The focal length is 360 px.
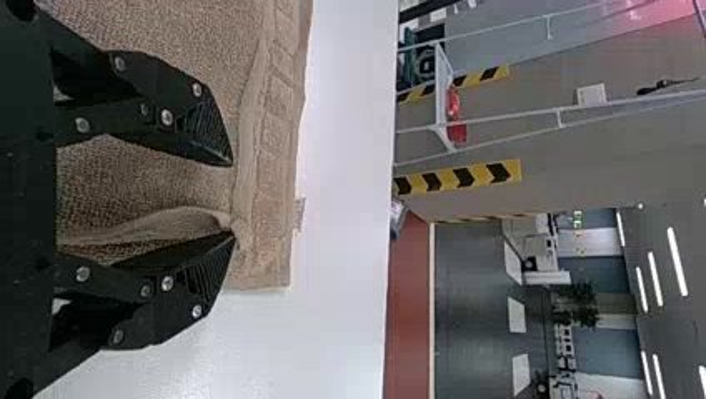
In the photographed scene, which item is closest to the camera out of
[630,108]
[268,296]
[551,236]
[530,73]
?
[268,296]

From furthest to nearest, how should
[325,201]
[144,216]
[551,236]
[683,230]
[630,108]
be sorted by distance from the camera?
1. [551,236]
2. [683,230]
3. [630,108]
4. [325,201]
5. [144,216]

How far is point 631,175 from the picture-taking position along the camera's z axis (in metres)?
1.869

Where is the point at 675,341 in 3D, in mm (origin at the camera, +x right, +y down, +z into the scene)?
(6709, 3050, 7604)

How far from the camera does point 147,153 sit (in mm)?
179

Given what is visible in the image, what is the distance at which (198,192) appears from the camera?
0.662ft

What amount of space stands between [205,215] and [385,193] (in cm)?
24.0

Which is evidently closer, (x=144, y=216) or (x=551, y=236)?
(x=144, y=216)

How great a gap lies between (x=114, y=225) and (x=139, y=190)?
0.020 metres

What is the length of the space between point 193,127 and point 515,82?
2276 mm

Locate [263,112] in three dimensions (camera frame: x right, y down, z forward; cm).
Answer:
(-6.6, -6.0, 25.3)

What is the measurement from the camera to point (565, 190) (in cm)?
211.4

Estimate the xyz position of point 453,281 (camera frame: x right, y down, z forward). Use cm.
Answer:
(90.4, 79.7, 342.6)

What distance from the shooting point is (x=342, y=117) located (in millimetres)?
349

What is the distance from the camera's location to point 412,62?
2.525 m

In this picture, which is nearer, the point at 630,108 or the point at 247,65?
the point at 247,65

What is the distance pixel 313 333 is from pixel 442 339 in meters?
2.973

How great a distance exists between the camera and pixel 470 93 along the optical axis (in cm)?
223.1

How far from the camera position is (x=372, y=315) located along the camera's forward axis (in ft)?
1.167

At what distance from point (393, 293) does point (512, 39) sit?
1.707 metres

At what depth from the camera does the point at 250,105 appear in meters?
0.242

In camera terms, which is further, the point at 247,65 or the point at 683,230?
the point at 683,230

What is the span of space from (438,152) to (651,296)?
33.555 feet
